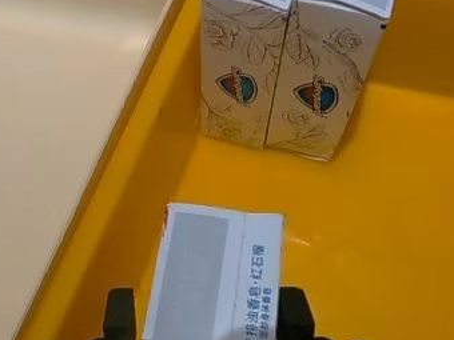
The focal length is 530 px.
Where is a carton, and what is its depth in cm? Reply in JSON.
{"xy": [339, 16], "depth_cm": 19.1}
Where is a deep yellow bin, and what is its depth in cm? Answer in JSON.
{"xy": [441, 243], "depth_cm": 24.7}
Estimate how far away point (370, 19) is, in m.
0.187
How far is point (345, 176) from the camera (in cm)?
26.9
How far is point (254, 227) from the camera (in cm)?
15.1
